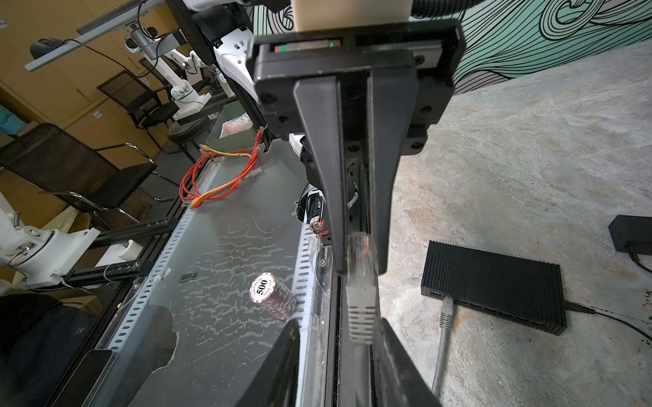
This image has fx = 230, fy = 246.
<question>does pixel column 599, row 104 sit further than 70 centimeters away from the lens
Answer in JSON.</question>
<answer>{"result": false}</answer>
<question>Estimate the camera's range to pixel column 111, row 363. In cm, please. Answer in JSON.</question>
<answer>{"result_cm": 40.4}</answer>
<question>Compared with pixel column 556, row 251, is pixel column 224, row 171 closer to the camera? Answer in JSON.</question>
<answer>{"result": false}</answer>
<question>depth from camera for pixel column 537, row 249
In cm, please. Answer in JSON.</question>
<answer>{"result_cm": 30.2}</answer>
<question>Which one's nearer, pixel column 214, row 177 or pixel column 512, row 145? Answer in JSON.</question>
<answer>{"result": "pixel column 512, row 145"}</answer>
